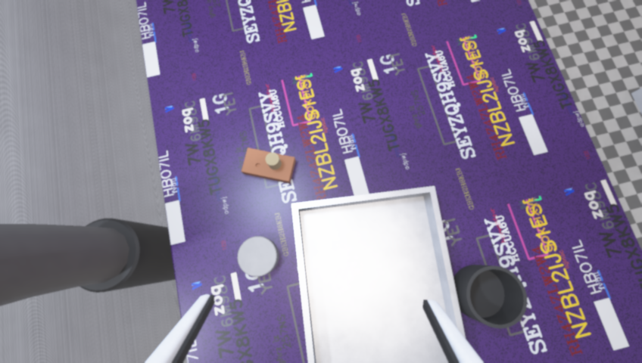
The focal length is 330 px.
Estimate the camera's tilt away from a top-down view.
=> About 12°
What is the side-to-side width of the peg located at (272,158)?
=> About 1.7 cm
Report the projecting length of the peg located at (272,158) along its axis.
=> About 2.3 cm
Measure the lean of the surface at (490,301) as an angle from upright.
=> About 90°
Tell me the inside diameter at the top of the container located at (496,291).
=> About 5.7 cm
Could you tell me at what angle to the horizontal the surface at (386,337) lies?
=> About 0°
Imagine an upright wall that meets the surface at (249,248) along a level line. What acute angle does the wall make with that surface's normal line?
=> About 0°
